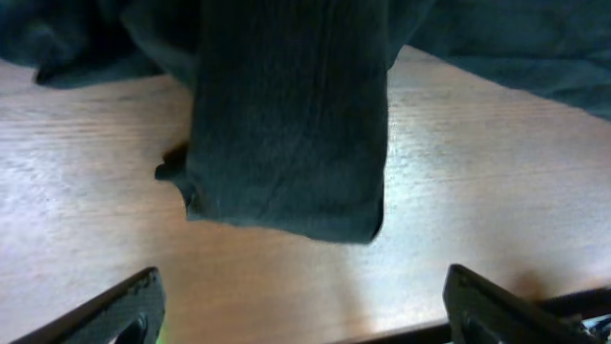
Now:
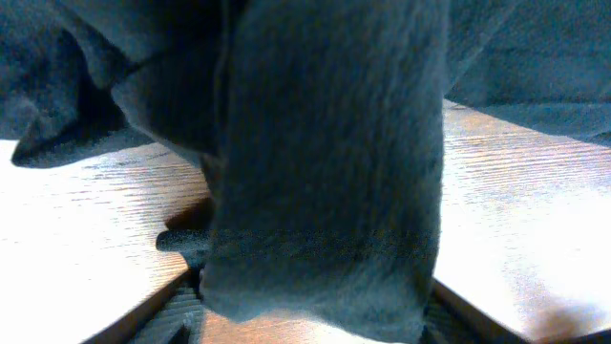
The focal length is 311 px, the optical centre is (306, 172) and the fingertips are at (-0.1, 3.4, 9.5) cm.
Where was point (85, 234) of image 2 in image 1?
[91, 166]
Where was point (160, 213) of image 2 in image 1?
[158, 149]
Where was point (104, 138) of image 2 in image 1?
[112, 64]
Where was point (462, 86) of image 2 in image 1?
[428, 35]
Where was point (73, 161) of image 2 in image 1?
[87, 83]
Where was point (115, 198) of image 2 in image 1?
[118, 132]
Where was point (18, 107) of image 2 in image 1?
[38, 34]
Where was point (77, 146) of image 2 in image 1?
[90, 69]
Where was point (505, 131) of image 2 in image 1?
[471, 85]
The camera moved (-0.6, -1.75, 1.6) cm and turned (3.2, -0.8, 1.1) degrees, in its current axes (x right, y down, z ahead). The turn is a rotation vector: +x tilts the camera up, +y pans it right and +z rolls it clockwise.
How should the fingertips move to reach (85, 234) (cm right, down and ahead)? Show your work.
In image 1: (91, 166)
Lens distortion: small
With the camera's turn undone = (91, 166) rotated by (-3.2, 0.8, -1.1) degrees = (97, 187)
Shift in y = 187 - 234 = -47 px
Pixels from centre = 187 - 172 = 15 px
Depth = (focal length · move down - pixels from centre · move ahead) / shift = (311 · (-1.75) - 15 · 1.6) / (-47) = (-544.25 - 24) / (-47) = -568.25 / (-47) = 12.1 cm
Right of the camera = (x - centre x) · depth / focal length = (85 - 306) · 12.1 / 311 = -8.6 cm
Down from the camera = (y - centre y) · depth / focal length = (234 - 172) · 12.1 / 311 = 2.4 cm
Offset = (right, down, depth) - fingertips = (-8.6, 2.4, 12.1) - (-0.1, 3.4, 9.5) = (-8.5, -1.0, 2.6) cm
Between the fingers? no
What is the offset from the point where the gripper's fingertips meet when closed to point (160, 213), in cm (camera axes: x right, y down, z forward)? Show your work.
In image 1: (158, 149)
Lens distortion: small
With the camera's turn undone = (158, 149) rotated by (-3.2, 0.8, -1.1) degrees = (163, 169)
Shift in y = 169 - 213 = -44 px
Pixels from centre = 169 - 172 = -3 px
Depth = (focal length · move down - pixels from centre · move ahead) / shift = (311 · (-1.75) - (-3) · 1.6) / (-44) = (-544.25 - (-4.8)) / (-44) = -539.45 / (-44) = 12.3 cm
Right of the camera = (x - centre x) · depth / focal length = (160 - 306) · 12.3 / 311 = -5.8 cm
Down from the camera = (y - centre y) · depth / focal length = (213 - 172) · 12.3 / 311 = 1.6 cm
Offset = (right, down, depth) - fingertips = (-5.8, 1.6, 12.3) - (-0.1, 3.4, 9.5) = (-5.7, -1.8, 2.8) cm
Between the fingers? no
